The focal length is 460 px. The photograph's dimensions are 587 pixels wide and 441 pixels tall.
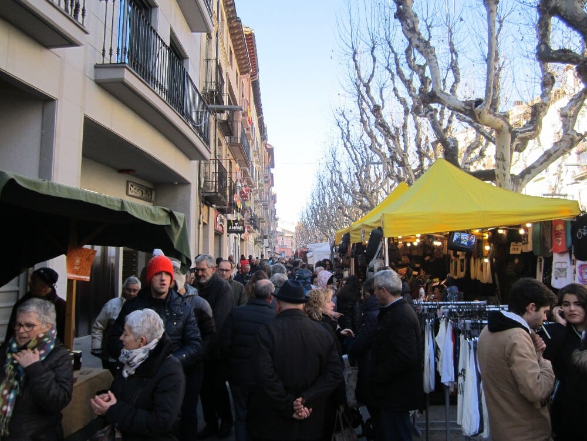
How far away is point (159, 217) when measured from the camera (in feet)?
11.9

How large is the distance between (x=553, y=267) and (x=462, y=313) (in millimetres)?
3084

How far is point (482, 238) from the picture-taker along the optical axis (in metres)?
9.79

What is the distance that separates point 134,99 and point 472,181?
21.2ft

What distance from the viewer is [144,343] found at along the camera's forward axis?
2.87m

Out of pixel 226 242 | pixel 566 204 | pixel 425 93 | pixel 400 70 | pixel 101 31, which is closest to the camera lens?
pixel 566 204

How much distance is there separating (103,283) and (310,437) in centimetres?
912

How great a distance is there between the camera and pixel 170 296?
408cm

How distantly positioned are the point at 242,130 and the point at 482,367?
24.0m

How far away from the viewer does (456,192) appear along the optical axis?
7.46 meters

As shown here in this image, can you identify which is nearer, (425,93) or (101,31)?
(101,31)

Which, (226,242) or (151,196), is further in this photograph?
(226,242)

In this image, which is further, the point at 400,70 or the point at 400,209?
the point at 400,70

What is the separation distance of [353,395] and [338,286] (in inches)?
265

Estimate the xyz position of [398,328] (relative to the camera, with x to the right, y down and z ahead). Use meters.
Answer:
(0.91, 0.93, 3.95)

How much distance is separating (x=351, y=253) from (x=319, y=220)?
3933 cm

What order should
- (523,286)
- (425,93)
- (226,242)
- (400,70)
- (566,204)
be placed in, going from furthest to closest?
(226,242)
(400,70)
(425,93)
(566,204)
(523,286)

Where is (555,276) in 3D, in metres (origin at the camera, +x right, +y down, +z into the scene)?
(4.08, 0.86, 7.12)

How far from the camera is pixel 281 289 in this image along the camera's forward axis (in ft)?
11.5

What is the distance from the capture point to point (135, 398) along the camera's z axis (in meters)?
2.82

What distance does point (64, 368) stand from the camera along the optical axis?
9.55 ft

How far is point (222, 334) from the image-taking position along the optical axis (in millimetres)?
4512

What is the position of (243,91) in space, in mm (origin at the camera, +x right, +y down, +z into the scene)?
(-3721, -9553, 33906)
